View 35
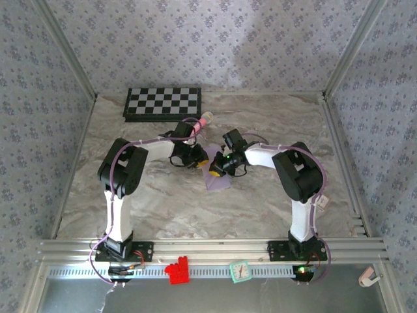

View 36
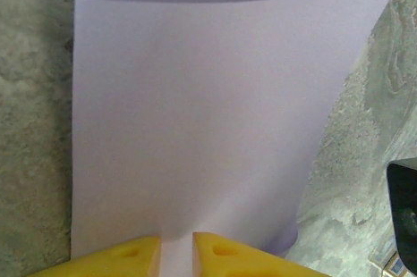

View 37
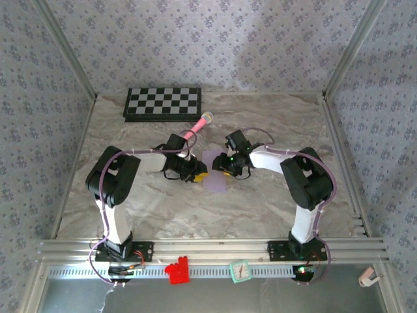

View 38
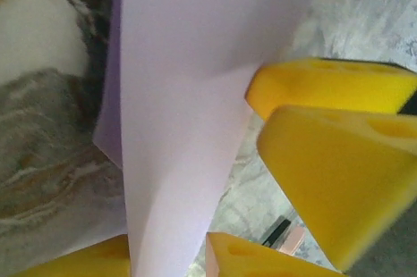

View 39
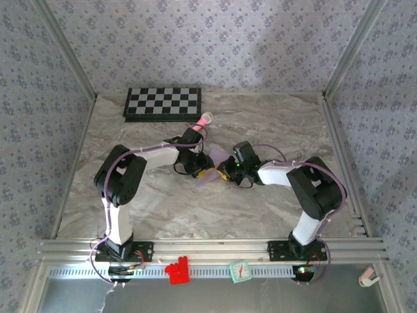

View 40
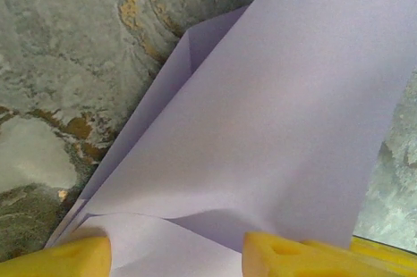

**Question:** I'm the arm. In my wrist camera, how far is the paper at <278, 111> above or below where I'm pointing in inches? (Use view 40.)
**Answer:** up by 1.3 in

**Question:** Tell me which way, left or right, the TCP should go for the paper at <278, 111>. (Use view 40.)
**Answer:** right

